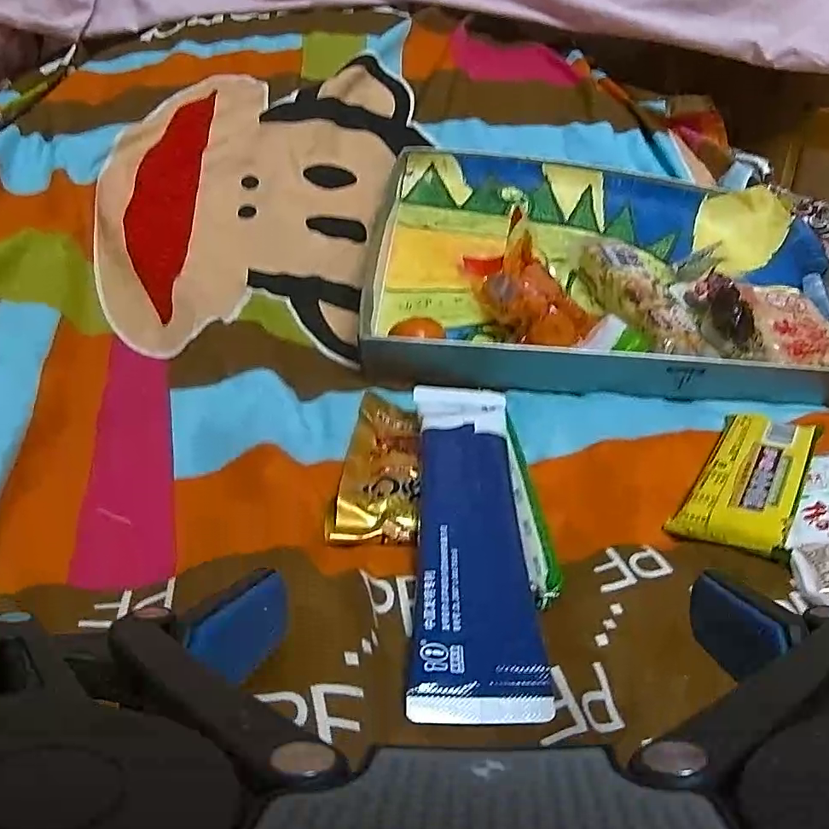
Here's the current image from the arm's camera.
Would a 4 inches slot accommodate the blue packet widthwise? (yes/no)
yes
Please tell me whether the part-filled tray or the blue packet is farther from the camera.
the part-filled tray
